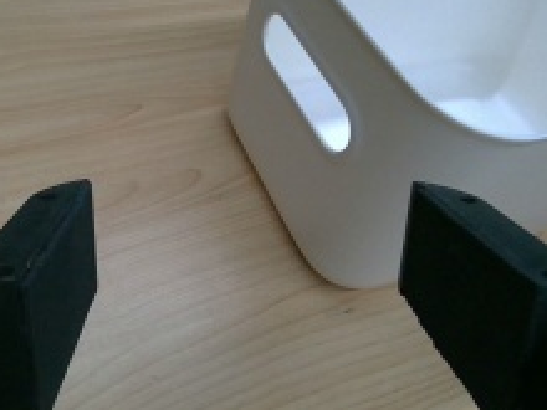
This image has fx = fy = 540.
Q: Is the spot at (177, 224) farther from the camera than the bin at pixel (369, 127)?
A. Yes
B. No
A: A
